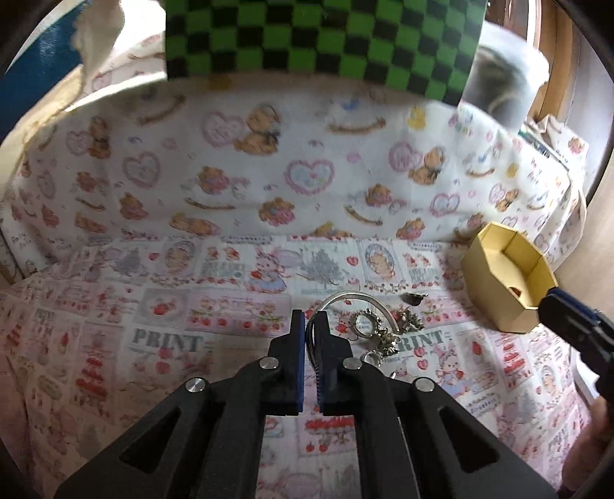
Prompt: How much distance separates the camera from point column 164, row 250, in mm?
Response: 183 mm

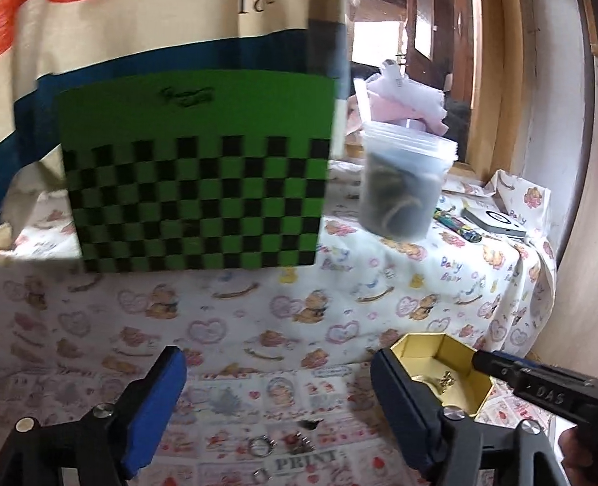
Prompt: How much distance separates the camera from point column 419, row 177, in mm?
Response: 248 mm

